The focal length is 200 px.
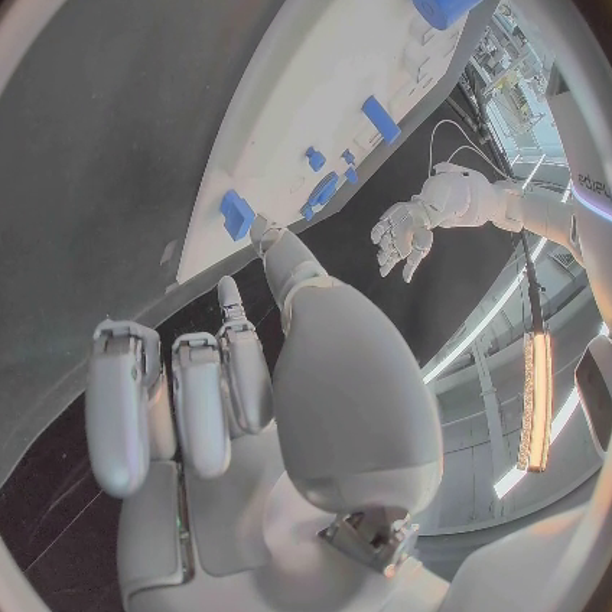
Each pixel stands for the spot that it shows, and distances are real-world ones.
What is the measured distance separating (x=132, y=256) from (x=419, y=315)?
1366 millimetres

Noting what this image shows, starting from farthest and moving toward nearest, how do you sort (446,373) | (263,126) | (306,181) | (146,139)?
(446,373) > (306,181) > (263,126) > (146,139)

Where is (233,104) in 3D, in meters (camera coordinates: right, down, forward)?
(-0.034, -0.082, 0.074)

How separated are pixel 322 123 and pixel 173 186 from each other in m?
0.110

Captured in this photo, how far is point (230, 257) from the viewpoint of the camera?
0.823ft

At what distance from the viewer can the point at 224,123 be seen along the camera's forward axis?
0.080 meters

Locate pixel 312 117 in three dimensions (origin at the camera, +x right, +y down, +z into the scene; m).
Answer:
(0.007, -0.100, 0.107)

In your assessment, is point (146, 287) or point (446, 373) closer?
point (146, 287)

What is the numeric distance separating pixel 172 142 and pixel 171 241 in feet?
0.231

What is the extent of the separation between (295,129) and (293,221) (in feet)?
0.890

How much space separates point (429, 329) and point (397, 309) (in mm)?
288

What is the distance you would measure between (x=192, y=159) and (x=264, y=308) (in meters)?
0.850

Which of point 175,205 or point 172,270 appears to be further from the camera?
point 172,270

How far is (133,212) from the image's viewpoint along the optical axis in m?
0.072

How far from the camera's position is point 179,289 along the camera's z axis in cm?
19.1

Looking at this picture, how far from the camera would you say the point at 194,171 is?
0.090m

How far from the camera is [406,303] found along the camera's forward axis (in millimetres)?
1144

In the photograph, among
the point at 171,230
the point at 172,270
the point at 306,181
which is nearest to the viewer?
the point at 171,230

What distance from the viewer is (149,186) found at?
0.071m

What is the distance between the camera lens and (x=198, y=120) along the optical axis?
6.7 centimetres

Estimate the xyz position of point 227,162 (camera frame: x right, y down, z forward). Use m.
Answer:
(-0.042, -0.065, 0.092)

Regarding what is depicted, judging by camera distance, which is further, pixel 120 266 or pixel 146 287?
pixel 146 287

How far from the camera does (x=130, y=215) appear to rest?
0.071 metres
